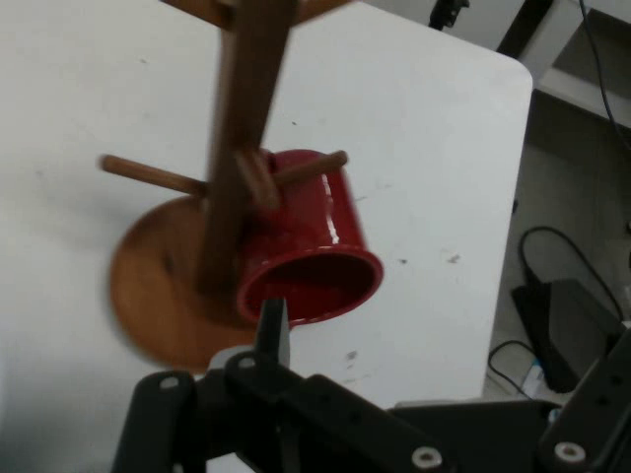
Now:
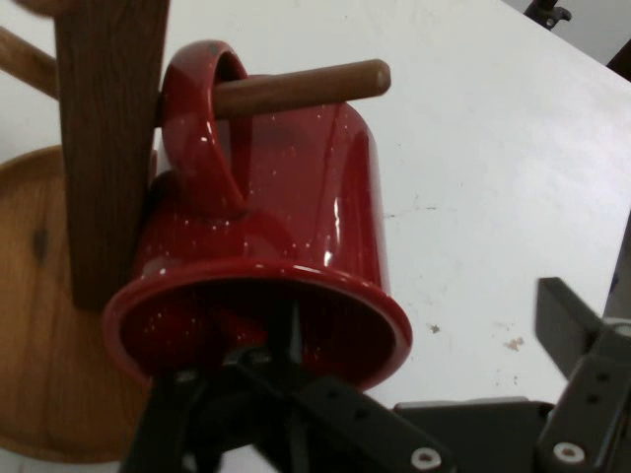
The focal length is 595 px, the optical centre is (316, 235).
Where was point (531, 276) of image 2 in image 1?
[458, 215]
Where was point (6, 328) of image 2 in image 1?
[166, 311]
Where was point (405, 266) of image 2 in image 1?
[378, 227]
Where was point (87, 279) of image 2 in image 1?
[208, 274]
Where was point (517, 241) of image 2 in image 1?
[446, 195]
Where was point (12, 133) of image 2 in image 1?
[124, 199]
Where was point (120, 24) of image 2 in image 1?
[240, 170]
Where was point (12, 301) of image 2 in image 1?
[164, 296]
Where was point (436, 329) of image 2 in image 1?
[404, 261]
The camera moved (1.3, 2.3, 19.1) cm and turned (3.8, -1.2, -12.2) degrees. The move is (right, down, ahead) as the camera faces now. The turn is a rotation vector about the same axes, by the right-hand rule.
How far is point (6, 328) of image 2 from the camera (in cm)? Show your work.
Match in image 1: (166, 311)
Lens distortion: small
With the camera's turn undone = (166, 311) rotated by (-3.8, 1.2, 12.2) degrees = (161, 318)
Parallax in x = 161 - 6 = 155 px
Pixels from centre = 161 - 316 = -155 px
Depth = (focal length * move right - pixels from centre * move ahead) / parallax = (595 * 1.3 - (-155) * 19.1) / 155 = (773.5 - (-2960.5)) / 155 = 3734 / 155 = 24.1 cm
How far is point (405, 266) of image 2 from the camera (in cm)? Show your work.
Match in image 1: (378, 227)
Lens distortion: small
With the camera's turn undone = (378, 227) rotated by (-3.8, 1.2, 12.2) degrees = (387, 281)
Parallax in x = 387 - 405 = -18 px
Pixels from centre = 387 - 316 = 71 px
Depth = (focal length * move right - pixels from centre * move ahead) / parallax = (595 * 1.3 - 71 * 19.1) / (-18) = (773.5 - 1356.1) / (-18) = -582.6 / (-18) = 32.4 cm
